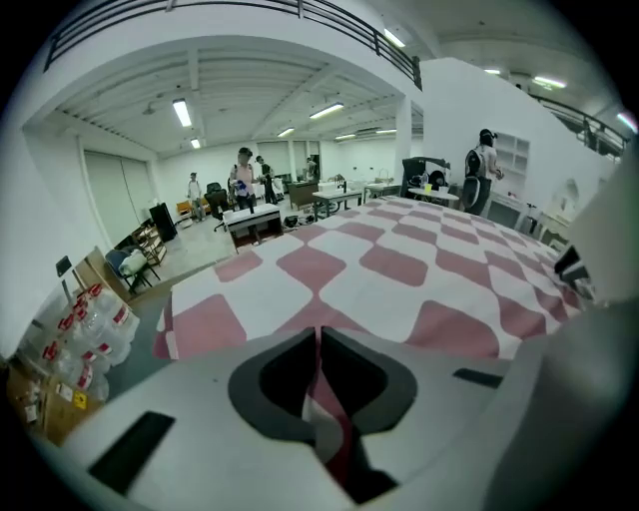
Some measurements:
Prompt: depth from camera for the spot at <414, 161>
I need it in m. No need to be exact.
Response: Maybe 1.9 m.

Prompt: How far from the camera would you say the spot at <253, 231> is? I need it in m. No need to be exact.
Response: Somewhere near 1.8 m.

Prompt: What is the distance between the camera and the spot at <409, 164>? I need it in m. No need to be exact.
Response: 1.9 m, roughly.

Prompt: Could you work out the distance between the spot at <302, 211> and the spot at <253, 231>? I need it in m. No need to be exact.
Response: That's roughly 2.5 m.

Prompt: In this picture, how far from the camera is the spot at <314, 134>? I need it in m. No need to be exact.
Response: About 5.0 m from the camera.

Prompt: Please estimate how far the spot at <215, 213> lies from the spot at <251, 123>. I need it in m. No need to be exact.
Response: 3.0 m

